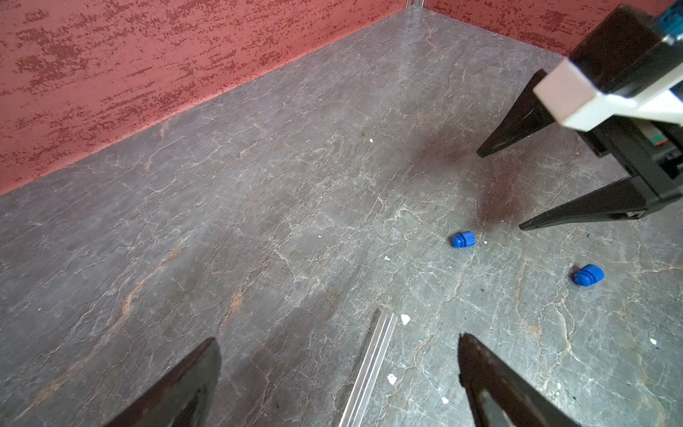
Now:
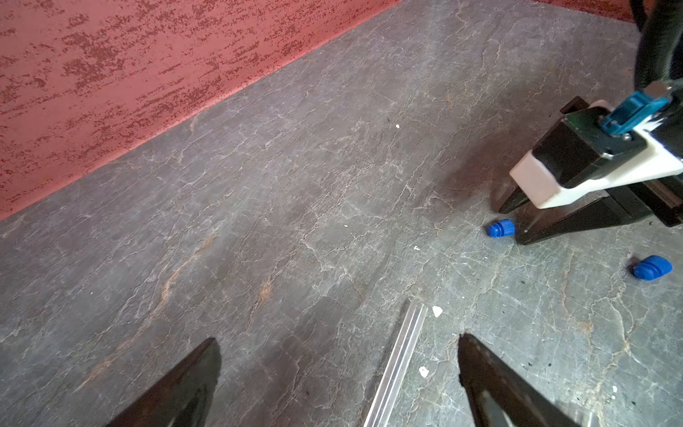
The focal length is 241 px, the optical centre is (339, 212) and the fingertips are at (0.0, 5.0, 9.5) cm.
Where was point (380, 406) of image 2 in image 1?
[351, 416]
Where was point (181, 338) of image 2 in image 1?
[143, 356]
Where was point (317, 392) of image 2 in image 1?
[287, 405]
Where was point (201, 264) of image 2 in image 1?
[168, 275]
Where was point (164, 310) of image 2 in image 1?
[124, 325]
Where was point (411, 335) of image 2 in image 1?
[382, 343]
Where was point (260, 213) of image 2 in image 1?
[232, 223]
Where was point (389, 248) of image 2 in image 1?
[361, 259]
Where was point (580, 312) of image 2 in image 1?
[530, 317]
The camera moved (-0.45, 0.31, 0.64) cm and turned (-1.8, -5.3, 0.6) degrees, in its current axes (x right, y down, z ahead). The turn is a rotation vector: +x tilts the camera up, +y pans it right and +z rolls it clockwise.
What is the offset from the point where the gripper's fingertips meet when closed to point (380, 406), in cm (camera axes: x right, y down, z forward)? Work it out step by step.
Same point in image 1: (351, 416)
Lens distortion: small
Corrected for the turn = (351, 416) rotated by (1.8, 5.3, -0.6) degrees = (375, 405)
Disparity in x = 375 - 380 = -5 px, too small to triangulate
Estimated depth: about 19.0 cm
Right of the camera: about 3.2 cm
Down from the camera: about 14.4 cm
From the fingertips = (right, down, depth) - fingertips = (3.2, 14.4, 19.0) - (0.0, 5.0, 9.5) = (3.2, 9.4, 9.5) cm
Would closing now pinch that exact spot? no
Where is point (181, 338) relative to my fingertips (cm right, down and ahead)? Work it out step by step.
Same point in image 1: (143, 356)
Lens distortion: small
Corrected for the turn = (143, 356) rotated by (1.8, 5.3, -0.6) degrees = (182, 339)
Disparity in x = 182 - 181 = 1 px, too small to triangulate
Estimated depth: about 23.5 cm
Right of the camera: about -15.5 cm
Down from the camera: about 11.6 cm
From the fingertips = (right, down, depth) - fingertips = (-15.5, 11.6, 23.5) - (0.0, 5.0, 9.5) = (-15.5, 6.6, 14.0) cm
Would closing now pinch that exact spot? no
